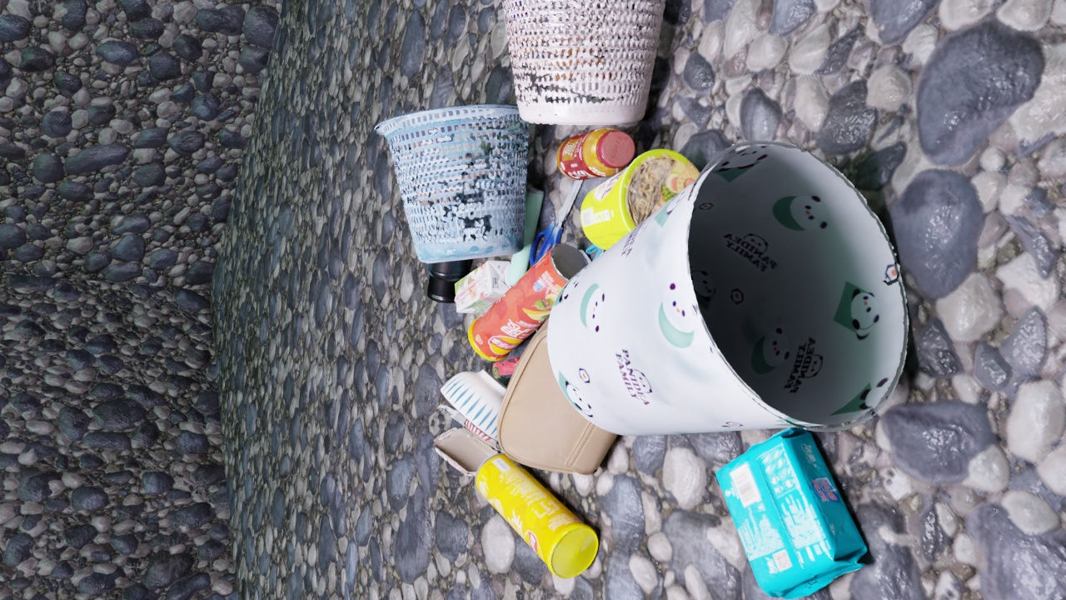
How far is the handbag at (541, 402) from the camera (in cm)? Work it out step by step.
Edge pixels: (525, 348), (597, 468)
Actual size ~ 16.8 cm
Size in the image = sqrt((597 - 525)**2 + (468 - 348)**2) = 140 px
Focal length ~ 760 px
Depth = focal length * actual size / size in the image = 760 * 16.8 / 140 = 91.2 cm
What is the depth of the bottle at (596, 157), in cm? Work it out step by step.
Edge pixels: (556, 158), (635, 148)
Actual size ~ 9.6 cm
Size in the image = sqrt((635 - 556)**2 + (158 - 148)**2) = 80 px
Depth = focal length * actual size / size in the image = 760 * 9.6 / 80 = 91.2 cm
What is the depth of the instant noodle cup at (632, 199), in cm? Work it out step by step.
Edge pixels: (583, 232), (682, 154)
Actual size ~ 14.1 cm
Size in the image = sqrt((682 - 583)**2 + (232 - 154)**2) = 126 px
Depth = focal length * actual size / size in the image = 760 * 14.1 / 126 = 85.0 cm
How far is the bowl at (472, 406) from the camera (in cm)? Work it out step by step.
Edge pixels: (484, 370), (485, 439)
Actual size ~ 10.1 cm
Size in the image = sqrt((485 - 484)**2 + (439 - 370)**2) = 69 px
Depth = focal length * actual size / size in the image = 760 * 10.1 / 69 = 111.2 cm
